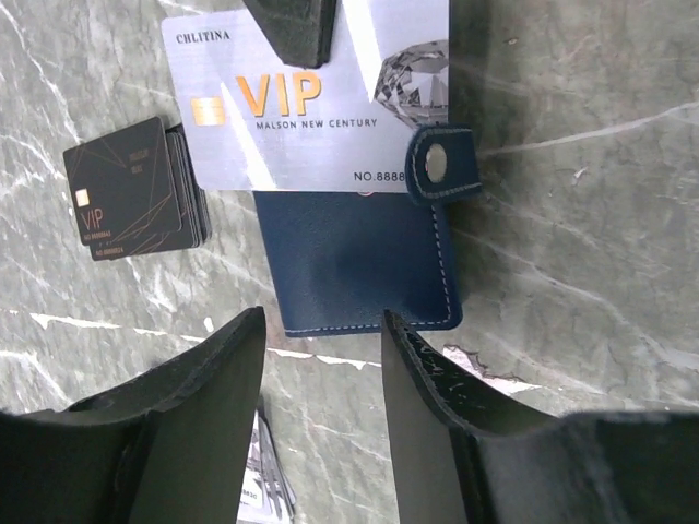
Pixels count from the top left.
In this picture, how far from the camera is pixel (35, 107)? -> 277 mm
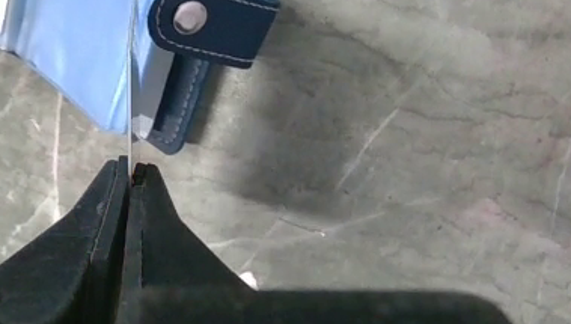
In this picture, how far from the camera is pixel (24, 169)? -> 259 mm
